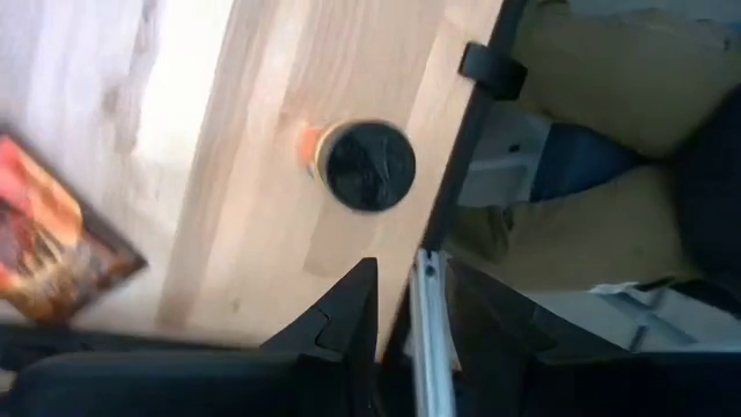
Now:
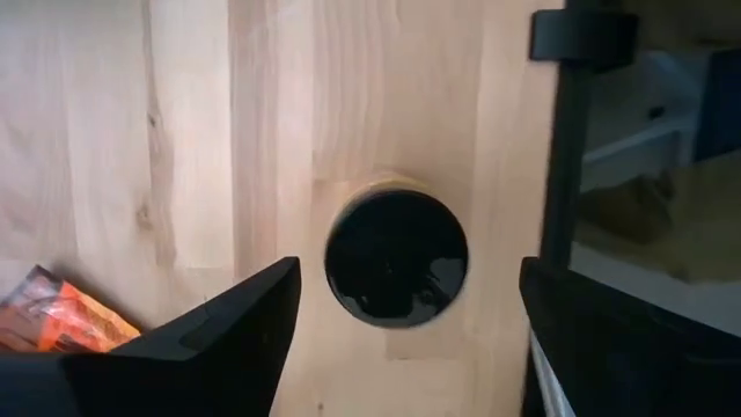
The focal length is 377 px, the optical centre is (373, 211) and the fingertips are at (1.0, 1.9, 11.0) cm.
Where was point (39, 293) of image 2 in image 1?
out of view
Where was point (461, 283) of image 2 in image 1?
[406, 190]
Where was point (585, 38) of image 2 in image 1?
[495, 71]
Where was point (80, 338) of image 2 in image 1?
[13, 197]
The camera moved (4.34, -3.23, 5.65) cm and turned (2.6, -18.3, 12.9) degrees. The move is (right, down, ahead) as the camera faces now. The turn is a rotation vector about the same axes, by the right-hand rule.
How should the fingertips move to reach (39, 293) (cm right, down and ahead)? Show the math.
In image 1: out of view, so can't triangulate
Depth by eye ≈ 21.9 cm
Right of the camera ≈ -19.7 cm
Down from the camera ≈ 4.8 cm
Offset = (right, down, depth) − fingertips = (-19.7, 4.8, 21.9) − (1.0, 1.9, 11.0) = (-20.7, 2.9, 10.9) cm
Would closing now pinch that exact spot? no
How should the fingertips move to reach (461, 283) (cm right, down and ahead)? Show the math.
In image 1: (406, 190)
Lens distortion: small
Corrected for the turn = (406, 190) rotated by (-2.6, 18.3, -12.9) degrees = (530, 184)
Shift in y = 184 − 283 = -99 px
Pixels from centre = 184 − 211 = -27 px
Depth = (focal length × move down − pixels from centre × move ahead) ÷ shift = (377 × (-3.23) − (-27) × 5.65) ÷ (-99) = (-1217.71 − (-152.55)) ÷ (-99) = -1065.16 ÷ (-99) = 10.8 cm
Right of the camera = (x − centre x) × depth ÷ focal length = (461 − 373) × 10.8 ÷ 377 = 2.5 cm
Down from the camera = (y − centre y) × depth ÷ focal length = (283 − 211) × 10.8 ÷ 377 = 2.1 cm
Offset = (right, down, depth) − fingertips = (2.5, 2.1, 10.8) − (1.0, 1.9, 11.0) = (1.5, 0.2, -0.2) cm
Would closing now pinch that exact spot? yes
